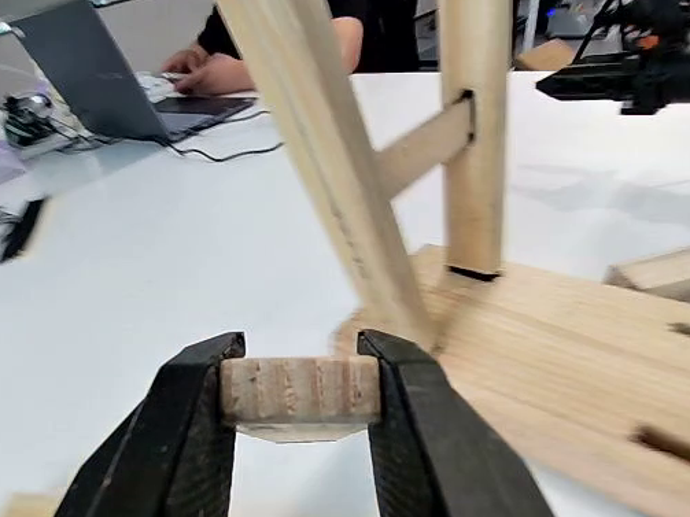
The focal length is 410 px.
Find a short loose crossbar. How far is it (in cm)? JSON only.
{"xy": [301, 388], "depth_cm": 8.1}
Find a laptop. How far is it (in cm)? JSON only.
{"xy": [110, 71], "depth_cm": 72.6}
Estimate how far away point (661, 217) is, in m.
0.347
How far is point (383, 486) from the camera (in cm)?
8.0
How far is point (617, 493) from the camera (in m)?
0.187
